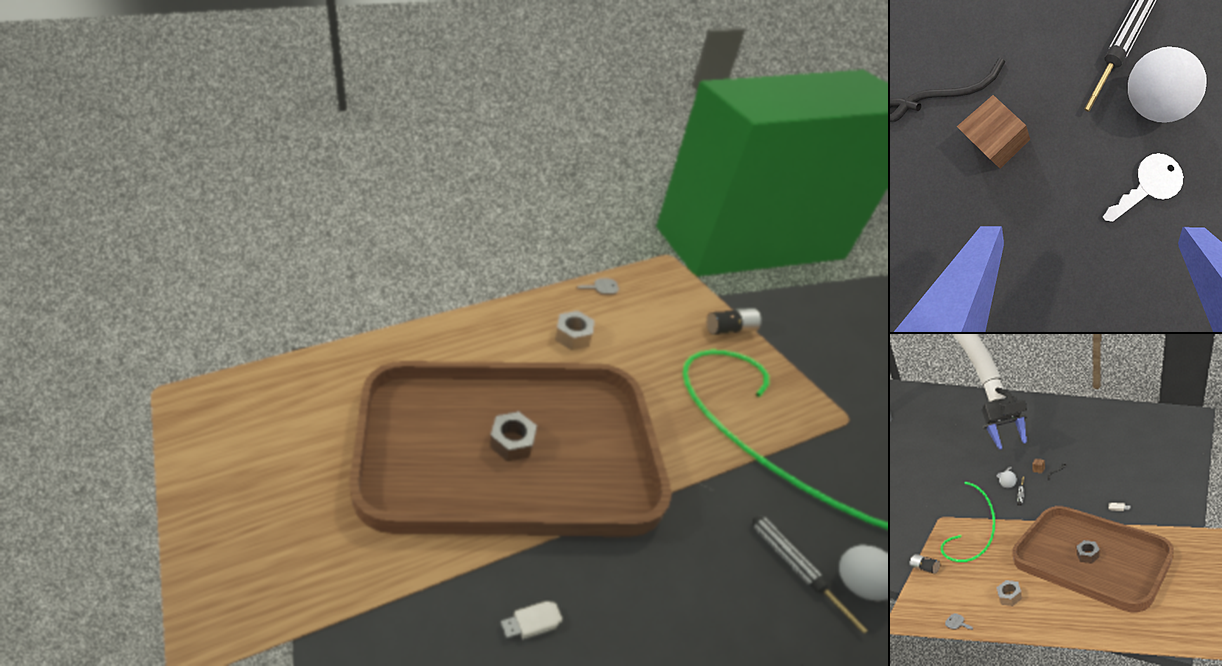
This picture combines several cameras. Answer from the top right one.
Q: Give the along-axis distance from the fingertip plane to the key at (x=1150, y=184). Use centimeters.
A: Looks like 5.6 centimeters.
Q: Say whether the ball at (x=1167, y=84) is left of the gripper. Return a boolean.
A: False
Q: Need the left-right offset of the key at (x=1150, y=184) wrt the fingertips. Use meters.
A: Probably 0.038 meters right.
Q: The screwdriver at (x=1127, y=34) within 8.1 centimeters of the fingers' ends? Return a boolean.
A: False
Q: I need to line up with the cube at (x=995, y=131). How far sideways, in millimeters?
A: Close to 42 millimeters left.
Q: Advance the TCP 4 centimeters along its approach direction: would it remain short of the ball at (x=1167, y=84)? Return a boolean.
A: True
